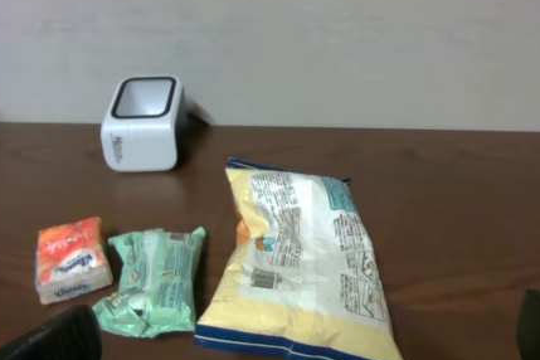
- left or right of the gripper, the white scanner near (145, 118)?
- Confirmed: left.
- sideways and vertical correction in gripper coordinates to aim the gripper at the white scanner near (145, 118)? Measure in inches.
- Shift 7.3in to the left and 2.2in down.
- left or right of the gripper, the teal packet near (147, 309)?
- Confirmed: left.
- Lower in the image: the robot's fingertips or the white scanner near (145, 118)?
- The robot's fingertips are lower in the image.
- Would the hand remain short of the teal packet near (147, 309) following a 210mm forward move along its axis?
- no
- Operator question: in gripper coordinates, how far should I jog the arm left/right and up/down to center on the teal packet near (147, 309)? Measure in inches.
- The gripper should go 4.1in to the left and 4.7in down.
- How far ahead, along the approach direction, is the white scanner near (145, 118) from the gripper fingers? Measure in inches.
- Something like 15.7in.
